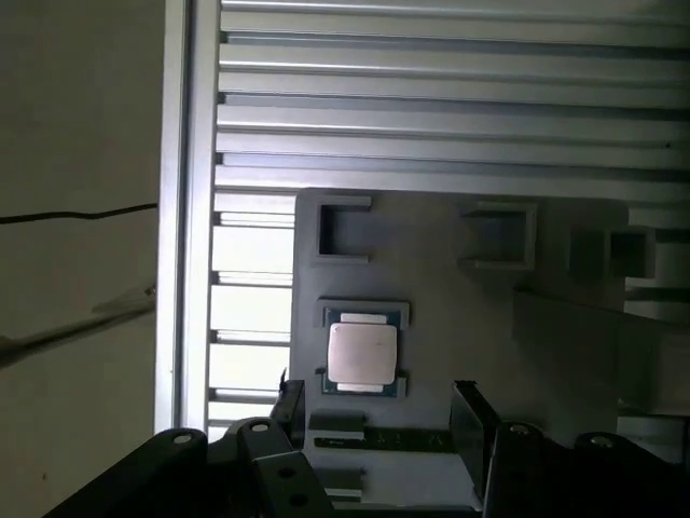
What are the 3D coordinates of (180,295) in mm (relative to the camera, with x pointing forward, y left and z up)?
(286, 111, -21)

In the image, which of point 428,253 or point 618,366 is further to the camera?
point 428,253

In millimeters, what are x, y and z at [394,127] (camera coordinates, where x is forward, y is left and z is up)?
(279, -31, 89)

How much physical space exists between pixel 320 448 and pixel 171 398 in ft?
0.353

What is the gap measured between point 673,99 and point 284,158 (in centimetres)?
25.7

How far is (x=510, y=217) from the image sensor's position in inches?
10.12

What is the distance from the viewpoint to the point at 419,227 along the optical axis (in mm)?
275

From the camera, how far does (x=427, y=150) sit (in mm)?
279

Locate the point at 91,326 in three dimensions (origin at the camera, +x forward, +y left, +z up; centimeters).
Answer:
(109.9, 66.4, -16.2)

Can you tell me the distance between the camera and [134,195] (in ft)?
3.552

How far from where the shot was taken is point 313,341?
0.277m

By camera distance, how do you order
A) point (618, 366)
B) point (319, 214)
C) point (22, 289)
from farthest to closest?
point (22, 289)
point (319, 214)
point (618, 366)

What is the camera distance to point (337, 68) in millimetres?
278

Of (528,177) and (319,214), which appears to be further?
(528,177)

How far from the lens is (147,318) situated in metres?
1.094

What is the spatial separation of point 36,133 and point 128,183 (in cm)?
27.3

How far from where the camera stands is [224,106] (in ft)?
0.917

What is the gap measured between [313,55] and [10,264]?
118.9 cm

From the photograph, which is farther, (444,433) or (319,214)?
(444,433)

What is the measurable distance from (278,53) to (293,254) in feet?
0.434

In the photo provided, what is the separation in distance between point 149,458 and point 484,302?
22.7 cm

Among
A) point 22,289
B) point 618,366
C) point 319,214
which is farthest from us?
point 22,289

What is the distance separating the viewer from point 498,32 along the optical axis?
0.275m
